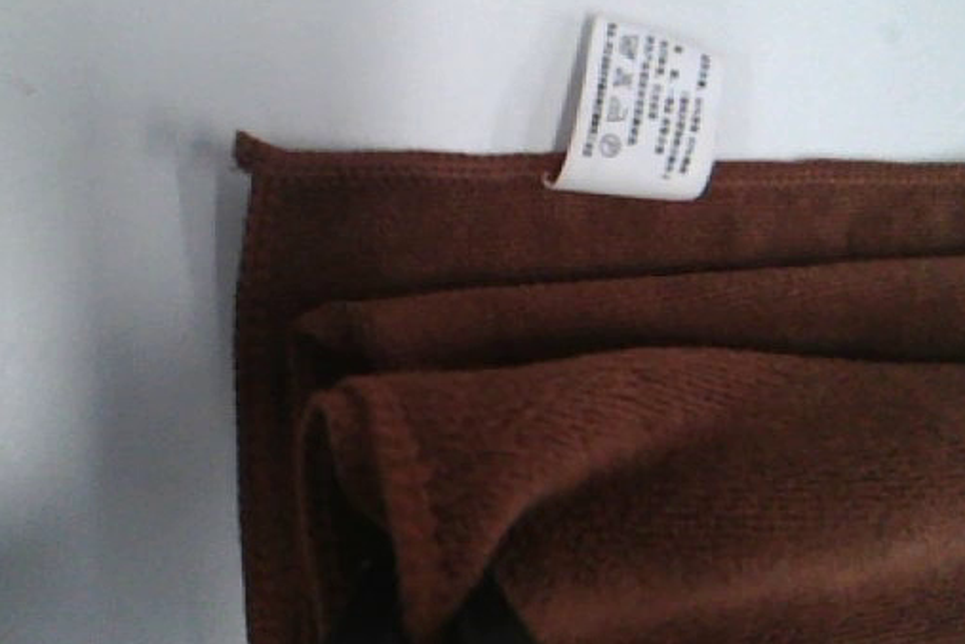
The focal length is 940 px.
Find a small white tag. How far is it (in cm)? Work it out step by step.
Pixel: (653, 86)
Endpoints: (626, 195), (667, 34)
Apparent size = √((667 − 626)² + (195 − 34)²) = 166 px
True size ≈ 3.0 cm
Distance from the camera = focal length × true size ÷ apparent size = 940 × 3.0 ÷ 166 = 17.0 cm
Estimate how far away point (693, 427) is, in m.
0.147
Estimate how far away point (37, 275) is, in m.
0.144
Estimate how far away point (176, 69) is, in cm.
14.8
